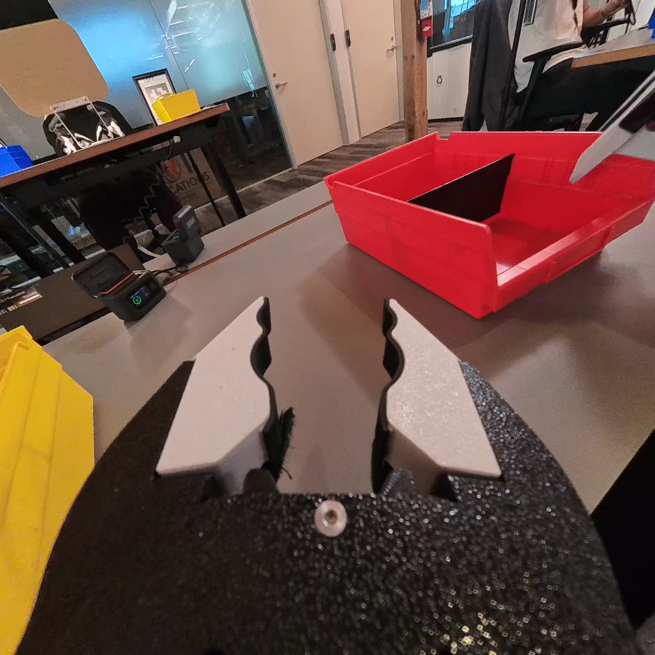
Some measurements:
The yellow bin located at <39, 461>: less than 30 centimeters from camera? yes
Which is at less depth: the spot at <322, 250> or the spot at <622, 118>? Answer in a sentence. The spot at <622, 118> is closer to the camera.
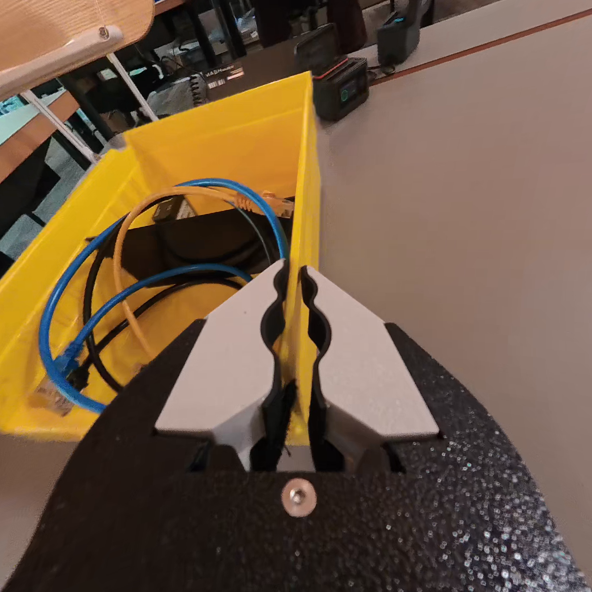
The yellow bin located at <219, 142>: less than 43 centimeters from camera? yes
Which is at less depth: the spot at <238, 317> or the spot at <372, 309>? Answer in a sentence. The spot at <238, 317> is closer to the camera.
